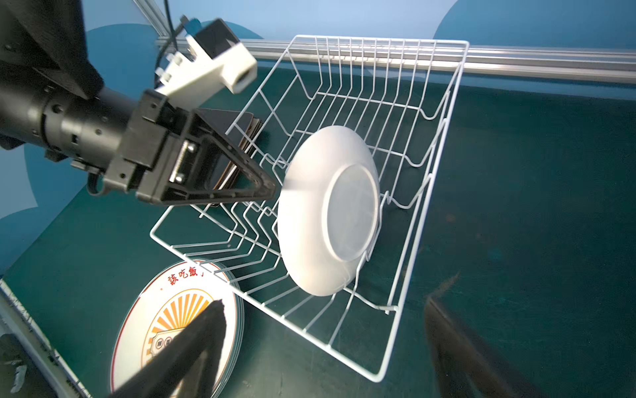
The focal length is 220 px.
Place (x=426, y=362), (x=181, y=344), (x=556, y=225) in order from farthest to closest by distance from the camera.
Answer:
(x=556, y=225) > (x=426, y=362) > (x=181, y=344)

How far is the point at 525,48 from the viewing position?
0.361 metres

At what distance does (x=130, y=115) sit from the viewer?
15.9 centimetres

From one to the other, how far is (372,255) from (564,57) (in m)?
0.405

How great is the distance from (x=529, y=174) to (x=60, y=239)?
3.117ft

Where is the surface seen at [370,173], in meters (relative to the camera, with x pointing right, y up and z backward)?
(0.069, 0.016, -0.298)

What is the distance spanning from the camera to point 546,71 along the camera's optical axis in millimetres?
347

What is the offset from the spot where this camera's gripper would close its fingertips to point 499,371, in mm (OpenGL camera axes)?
(45, 7, 39)

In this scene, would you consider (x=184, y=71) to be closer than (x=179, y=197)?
No

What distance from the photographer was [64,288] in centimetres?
44.6

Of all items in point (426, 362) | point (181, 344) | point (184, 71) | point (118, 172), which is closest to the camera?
point (181, 344)

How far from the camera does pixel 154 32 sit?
700mm

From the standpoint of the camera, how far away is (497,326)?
0.275 m

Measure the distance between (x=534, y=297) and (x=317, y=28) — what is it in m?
0.590

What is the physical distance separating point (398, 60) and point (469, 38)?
0.124m

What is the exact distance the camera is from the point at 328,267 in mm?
252

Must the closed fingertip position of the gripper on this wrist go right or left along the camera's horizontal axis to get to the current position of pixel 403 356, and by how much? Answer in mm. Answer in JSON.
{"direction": "right", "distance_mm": 107}

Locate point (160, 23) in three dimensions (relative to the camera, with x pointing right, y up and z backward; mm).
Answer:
(-490, 469, -688)

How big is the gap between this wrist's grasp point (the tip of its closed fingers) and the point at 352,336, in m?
0.254

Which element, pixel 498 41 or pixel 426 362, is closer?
pixel 426 362

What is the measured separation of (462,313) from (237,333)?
0.999ft

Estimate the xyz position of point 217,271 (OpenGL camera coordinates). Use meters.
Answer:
(-0.125, -0.098, -0.275)

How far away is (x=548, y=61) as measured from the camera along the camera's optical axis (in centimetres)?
34.4

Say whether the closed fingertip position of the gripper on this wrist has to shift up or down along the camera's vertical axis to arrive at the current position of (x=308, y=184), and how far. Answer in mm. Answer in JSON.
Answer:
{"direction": "up", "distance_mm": 53}

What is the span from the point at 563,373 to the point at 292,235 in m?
0.330

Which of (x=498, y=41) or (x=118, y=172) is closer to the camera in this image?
(x=118, y=172)

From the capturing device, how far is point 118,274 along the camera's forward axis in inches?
17.03
